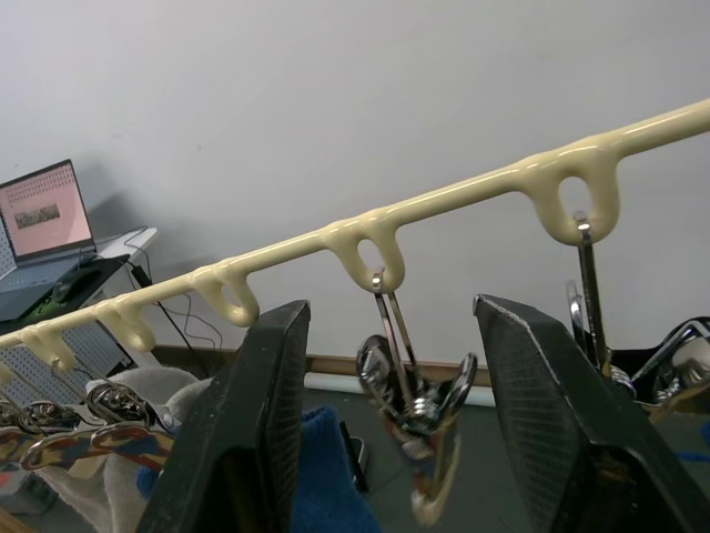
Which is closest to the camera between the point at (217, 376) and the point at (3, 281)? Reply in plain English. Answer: Looks like the point at (217, 376).
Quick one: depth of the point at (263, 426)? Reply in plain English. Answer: Estimated at 6.2 centimetres.
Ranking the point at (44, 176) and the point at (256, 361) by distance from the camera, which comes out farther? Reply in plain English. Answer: That would be the point at (44, 176).
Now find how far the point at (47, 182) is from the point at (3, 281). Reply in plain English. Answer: Close to 28.0 centimetres.
